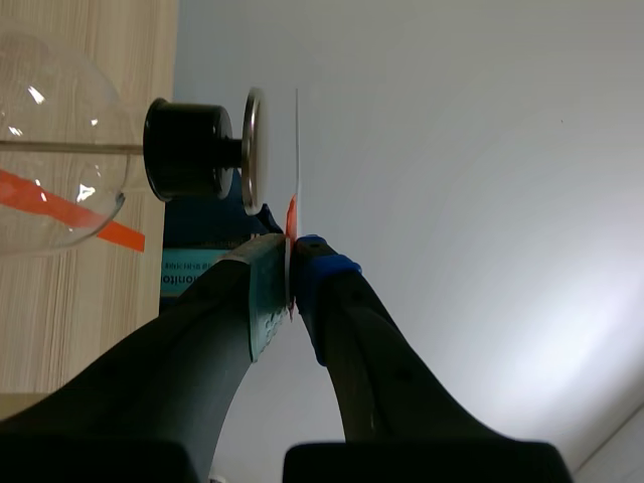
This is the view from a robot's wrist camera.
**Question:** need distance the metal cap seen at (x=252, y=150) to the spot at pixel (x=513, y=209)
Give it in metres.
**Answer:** 1.118 metres

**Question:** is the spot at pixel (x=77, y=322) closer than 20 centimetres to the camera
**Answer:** No

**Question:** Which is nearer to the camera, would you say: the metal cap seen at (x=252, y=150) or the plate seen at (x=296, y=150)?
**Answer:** The metal cap

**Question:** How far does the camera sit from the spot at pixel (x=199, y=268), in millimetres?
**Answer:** 574 millimetres

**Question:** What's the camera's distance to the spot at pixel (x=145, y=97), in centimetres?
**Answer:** 43.7 centimetres

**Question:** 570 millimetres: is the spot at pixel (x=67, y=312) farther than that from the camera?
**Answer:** No

